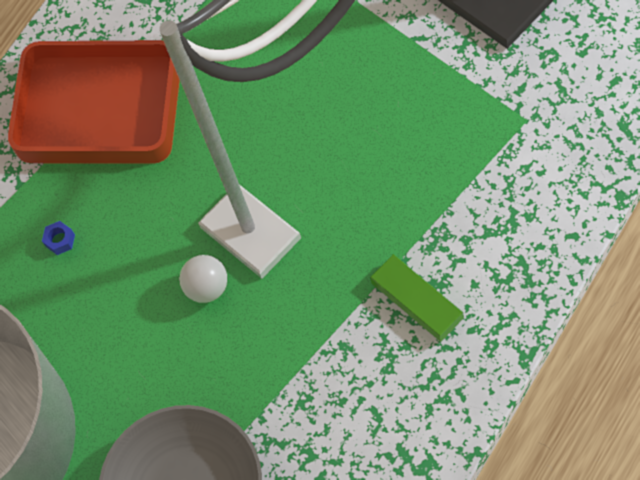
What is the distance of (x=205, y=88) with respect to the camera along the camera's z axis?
1.551m

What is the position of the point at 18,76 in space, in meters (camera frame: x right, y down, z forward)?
(-0.292, -0.158, 1.552)

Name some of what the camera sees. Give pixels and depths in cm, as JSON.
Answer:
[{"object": "tray", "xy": [94, 102], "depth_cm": 155.7}, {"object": "ball", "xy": [203, 278], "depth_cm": 142.5}]

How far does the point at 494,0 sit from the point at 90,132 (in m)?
0.408

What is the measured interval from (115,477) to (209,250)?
231 mm

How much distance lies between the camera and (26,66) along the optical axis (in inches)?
61.62

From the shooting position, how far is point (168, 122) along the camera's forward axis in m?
1.515

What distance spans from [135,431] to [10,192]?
0.291 meters

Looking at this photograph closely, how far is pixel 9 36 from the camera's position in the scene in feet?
7.722

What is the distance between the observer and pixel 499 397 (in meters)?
1.390

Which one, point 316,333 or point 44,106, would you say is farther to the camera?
point 44,106

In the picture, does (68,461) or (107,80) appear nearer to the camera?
(68,461)

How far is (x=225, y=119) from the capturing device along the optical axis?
153.5cm

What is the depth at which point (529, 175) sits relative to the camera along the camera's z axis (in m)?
1.473

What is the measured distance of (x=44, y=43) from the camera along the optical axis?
1564 millimetres

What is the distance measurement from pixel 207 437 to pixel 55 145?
0.340 metres

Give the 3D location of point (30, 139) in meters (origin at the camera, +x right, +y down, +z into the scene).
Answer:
(-0.280, -0.097, 1.549)
